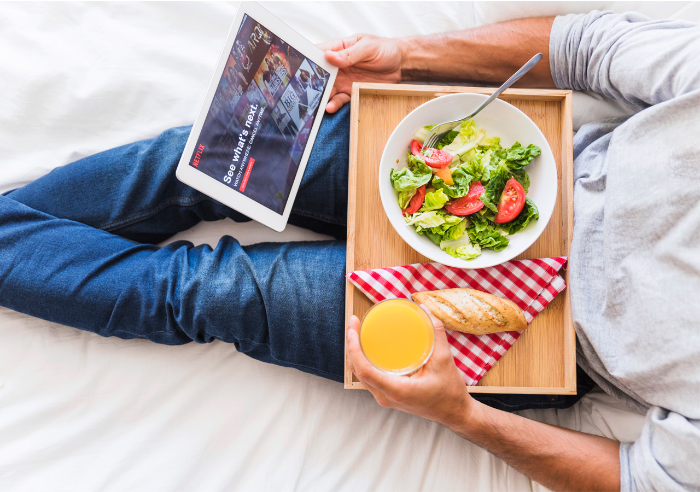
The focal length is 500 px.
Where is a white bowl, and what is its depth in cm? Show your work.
Position in the image: (494, 126)
Endpoints: (384, 147), (555, 194)
Size in the image = sqrt((555 - 384)**2 + (194 - 147)**2) = 177 px
Real size ~ 22.5 cm
Depth = focal length * real size / size in the image = 500 * 22.5 / 177 = 63.6 cm
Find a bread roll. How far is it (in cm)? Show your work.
Position in the image: (472, 311)
Endpoints: (414, 298), (525, 322)
Size in the image = sqrt((525 - 414)**2 + (322 - 298)**2) = 114 px
Real size ~ 14.1 cm
Depth = focal length * real size / size in the image = 500 * 14.1 / 114 = 61.8 cm
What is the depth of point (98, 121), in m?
0.81
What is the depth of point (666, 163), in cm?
56.8
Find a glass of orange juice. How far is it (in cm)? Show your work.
Position in the image: (397, 336)
Endpoints: (374, 305), (419, 367)
Size in the image = sqrt((419 - 374)**2 + (367 - 305)**2) = 77 px
Real size ~ 9.2 cm
Depth = focal length * real size / size in the image = 500 * 9.2 / 77 = 59.7 cm
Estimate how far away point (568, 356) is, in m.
0.63
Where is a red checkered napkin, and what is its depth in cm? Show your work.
Position in the image: (490, 280)
Endpoints: (345, 276), (547, 303)
Size in the image = sqrt((547 - 345)**2 + (303 - 276)**2) = 204 px
Real size ~ 25.8 cm
Depth = focal length * real size / size in the image = 500 * 25.8 / 204 = 63.2 cm
